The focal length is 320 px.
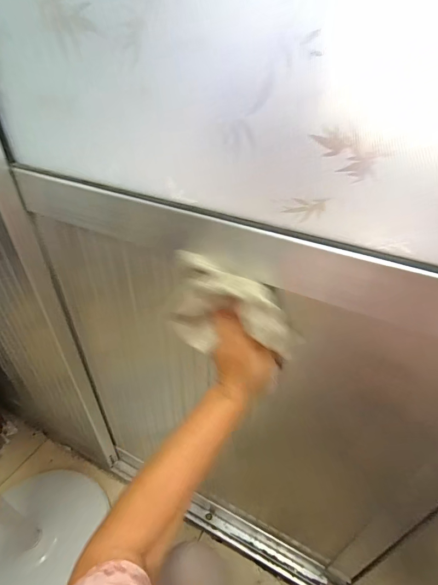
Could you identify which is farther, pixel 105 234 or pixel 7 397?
pixel 7 397

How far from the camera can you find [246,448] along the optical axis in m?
0.942

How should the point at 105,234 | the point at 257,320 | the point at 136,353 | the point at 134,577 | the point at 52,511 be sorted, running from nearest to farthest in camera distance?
1. the point at 134,577
2. the point at 257,320
3. the point at 105,234
4. the point at 136,353
5. the point at 52,511

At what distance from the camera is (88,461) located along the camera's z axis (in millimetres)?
1035

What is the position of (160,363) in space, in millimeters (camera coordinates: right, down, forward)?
(-112, 137, 606)

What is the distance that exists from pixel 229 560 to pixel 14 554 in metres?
0.539

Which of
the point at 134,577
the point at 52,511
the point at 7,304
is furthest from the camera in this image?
the point at 52,511

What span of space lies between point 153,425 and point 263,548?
459mm

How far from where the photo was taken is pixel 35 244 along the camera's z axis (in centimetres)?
56.3

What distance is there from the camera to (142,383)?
2.278ft

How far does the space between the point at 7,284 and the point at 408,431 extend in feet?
3.122

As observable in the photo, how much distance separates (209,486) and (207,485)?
10 millimetres

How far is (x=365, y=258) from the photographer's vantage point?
31.0 cm

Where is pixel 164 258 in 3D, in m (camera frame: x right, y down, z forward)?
(-0.075, -0.046, 0.450)

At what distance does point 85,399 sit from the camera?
0.820m

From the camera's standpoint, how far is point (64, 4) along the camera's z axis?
334 mm

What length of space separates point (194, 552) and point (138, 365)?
0.334m

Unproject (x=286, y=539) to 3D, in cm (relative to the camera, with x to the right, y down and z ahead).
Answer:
(18.0, 65.7, 81.2)

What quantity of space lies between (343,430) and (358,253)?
2.385 ft

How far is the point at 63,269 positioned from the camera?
58.1 centimetres

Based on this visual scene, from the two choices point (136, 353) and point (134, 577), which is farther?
point (136, 353)

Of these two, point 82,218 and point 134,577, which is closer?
point 134,577

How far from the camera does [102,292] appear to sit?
1.840 feet
